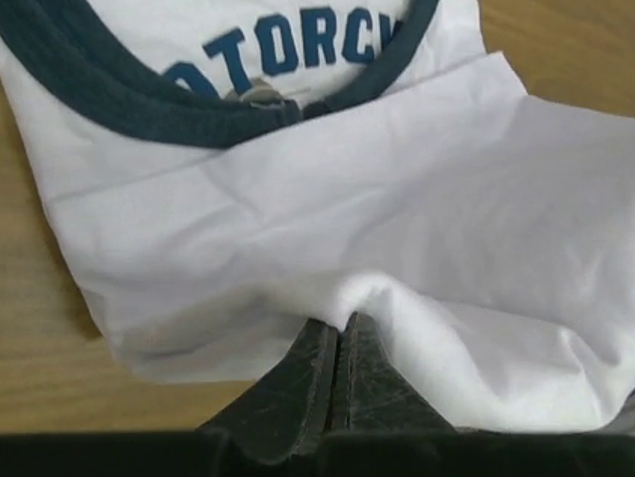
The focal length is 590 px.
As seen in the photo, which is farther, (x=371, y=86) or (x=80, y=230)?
(x=371, y=86)

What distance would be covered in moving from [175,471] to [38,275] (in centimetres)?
21.2

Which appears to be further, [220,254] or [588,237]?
[220,254]

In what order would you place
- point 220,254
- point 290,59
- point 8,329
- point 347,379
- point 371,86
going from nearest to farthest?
point 347,379 < point 8,329 < point 220,254 < point 290,59 < point 371,86

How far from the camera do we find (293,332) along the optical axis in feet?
0.488

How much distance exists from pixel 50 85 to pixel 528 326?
0.180 metres

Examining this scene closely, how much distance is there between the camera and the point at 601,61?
0.451 metres

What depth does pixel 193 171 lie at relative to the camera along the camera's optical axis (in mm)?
245

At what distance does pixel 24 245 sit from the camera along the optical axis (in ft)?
0.720

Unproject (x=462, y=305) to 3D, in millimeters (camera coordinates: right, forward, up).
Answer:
(52, 207, -24)

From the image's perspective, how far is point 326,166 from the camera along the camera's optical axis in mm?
275

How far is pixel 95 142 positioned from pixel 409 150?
14.7cm

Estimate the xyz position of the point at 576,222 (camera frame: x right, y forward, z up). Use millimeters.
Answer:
(93, 205, 6)

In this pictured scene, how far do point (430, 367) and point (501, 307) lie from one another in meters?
0.072

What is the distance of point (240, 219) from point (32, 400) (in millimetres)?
106

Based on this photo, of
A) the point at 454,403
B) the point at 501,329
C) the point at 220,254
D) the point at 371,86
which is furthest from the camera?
the point at 371,86

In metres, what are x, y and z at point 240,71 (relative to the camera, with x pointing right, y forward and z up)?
(-0.032, 0.258, 0.071)

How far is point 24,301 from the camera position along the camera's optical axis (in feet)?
0.732

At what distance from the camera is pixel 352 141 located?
0.931ft

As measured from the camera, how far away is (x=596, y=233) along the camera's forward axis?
198 millimetres

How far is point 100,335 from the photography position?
243 millimetres

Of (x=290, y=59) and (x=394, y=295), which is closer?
(x=394, y=295)

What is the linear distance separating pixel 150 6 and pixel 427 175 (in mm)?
140
